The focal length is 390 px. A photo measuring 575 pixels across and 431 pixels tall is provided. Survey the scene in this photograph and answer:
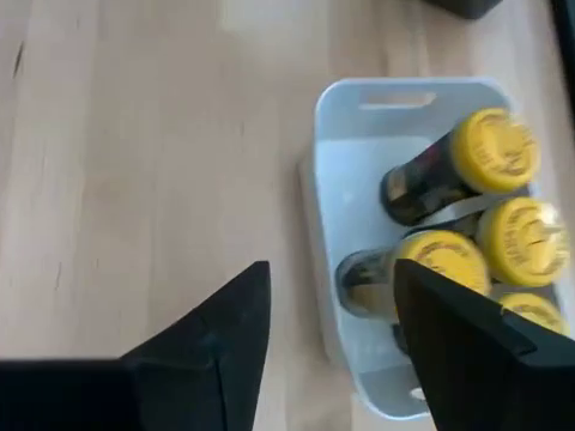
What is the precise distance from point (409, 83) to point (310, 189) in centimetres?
9.4

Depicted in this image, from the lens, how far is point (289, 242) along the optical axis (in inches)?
11.57

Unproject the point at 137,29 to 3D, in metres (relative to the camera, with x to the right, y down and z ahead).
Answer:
(-0.119, -0.148, 0.308)

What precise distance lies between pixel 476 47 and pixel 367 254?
253mm

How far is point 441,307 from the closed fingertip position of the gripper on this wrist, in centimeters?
3.6

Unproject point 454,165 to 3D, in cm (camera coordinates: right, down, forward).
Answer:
(9.3, -2.8, 21.6)

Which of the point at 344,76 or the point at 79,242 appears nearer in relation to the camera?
the point at 79,242

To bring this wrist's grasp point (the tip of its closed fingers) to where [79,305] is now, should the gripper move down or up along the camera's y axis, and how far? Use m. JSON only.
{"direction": "down", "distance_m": 0.042}

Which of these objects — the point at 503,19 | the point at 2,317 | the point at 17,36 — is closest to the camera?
the point at 2,317

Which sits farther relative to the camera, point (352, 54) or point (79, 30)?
point (352, 54)

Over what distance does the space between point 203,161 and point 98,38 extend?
0.413 feet

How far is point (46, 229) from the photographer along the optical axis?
0.265m

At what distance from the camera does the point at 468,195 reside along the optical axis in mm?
223

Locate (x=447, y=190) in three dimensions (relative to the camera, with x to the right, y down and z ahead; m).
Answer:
(0.097, -0.015, 0.233)

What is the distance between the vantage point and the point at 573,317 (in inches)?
12.78

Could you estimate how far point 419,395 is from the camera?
22.4 cm

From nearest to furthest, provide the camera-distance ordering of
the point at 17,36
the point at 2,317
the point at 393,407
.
the point at 393,407, the point at 2,317, the point at 17,36

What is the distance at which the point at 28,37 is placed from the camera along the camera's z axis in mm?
290

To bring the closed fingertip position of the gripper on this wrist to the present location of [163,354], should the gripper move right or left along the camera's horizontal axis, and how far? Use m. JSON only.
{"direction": "left", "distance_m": 0.031}

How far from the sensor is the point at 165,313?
268 millimetres

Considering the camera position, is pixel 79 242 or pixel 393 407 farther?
pixel 79 242

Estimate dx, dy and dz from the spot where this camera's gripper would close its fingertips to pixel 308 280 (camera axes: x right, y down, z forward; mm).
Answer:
(4, 30, 181)

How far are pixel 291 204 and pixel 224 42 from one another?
0.479 feet

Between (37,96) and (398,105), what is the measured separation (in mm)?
261

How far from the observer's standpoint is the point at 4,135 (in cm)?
27.2

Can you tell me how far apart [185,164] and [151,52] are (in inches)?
3.81

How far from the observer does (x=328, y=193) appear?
30.4cm
